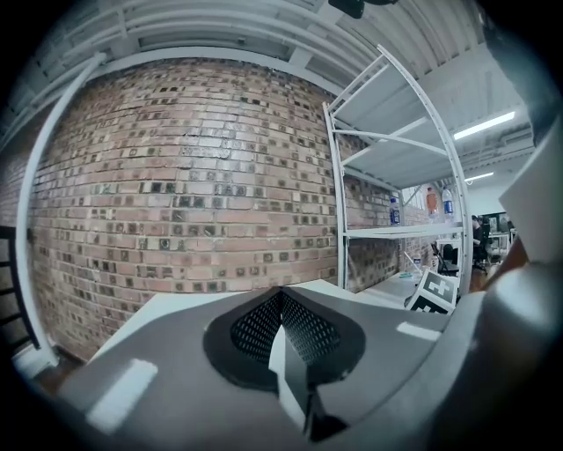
Measure the spot at (252, 260) to the brick wall at (176, 186), straight line. A rough figure will do. Spell it out. Forty-seven centimetres.
What distance is the brick wall at (176, 186) from the camera at? A rough figure will do. Spell it out. Forty-eight centimetres.
Under 30 centimetres from the camera, the spot at (227, 136)? Nope.
Estimate the distance that separates the spot at (322, 332) and the spot at (388, 151). A rough figure will do. Spell it out. Ninety centimetres.
The spot at (384, 253) — depth? A rough figure will do. Spell it out. One hundred one centimetres.
please estimate depth for the spot at (166, 199)
A rough figure will do. Spell it out. Forty-six centimetres.
